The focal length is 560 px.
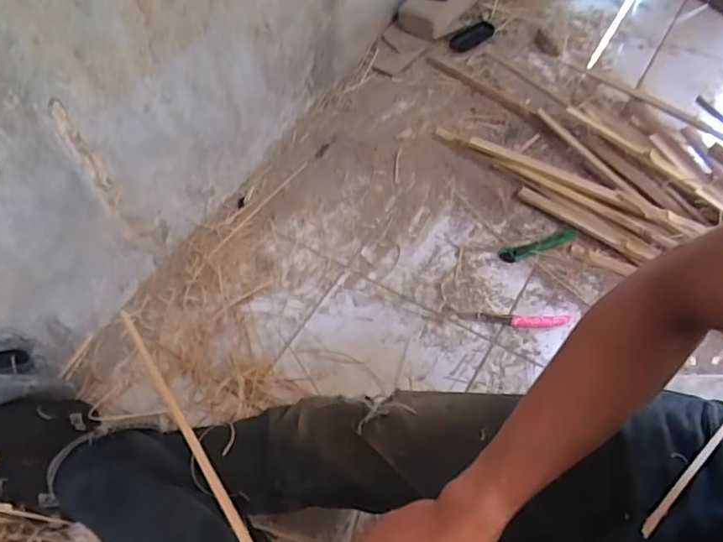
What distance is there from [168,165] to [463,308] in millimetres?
570

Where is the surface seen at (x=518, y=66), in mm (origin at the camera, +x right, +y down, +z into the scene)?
(359, -466, 1268)

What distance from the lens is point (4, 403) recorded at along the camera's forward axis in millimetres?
721

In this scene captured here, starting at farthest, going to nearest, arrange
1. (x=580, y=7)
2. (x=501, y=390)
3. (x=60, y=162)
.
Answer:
(x=580, y=7)
(x=501, y=390)
(x=60, y=162)

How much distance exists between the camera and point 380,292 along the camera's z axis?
1.00 metres

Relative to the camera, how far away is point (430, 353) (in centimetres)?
93.2

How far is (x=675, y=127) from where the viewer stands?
1.11m

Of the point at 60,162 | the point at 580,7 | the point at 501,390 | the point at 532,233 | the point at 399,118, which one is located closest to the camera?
the point at 60,162

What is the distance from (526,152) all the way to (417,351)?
48.3 cm

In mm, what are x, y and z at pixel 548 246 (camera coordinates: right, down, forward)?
(341, -45, 1010)

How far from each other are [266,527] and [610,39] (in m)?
1.25

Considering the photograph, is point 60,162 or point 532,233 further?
point 532,233

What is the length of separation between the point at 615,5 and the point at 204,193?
3.562ft

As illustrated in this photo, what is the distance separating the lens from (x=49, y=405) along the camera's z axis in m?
0.77

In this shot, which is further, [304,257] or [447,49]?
[447,49]

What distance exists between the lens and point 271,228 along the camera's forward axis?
1.10m

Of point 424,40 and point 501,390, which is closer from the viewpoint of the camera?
point 501,390

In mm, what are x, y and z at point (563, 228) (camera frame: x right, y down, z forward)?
(374, -78, 1024)

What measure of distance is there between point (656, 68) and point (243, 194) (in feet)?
3.14

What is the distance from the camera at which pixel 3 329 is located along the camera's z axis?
2.706 ft

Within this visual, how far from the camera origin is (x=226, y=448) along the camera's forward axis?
2.286 feet

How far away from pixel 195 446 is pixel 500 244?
68.3cm

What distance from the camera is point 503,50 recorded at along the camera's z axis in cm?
130.2
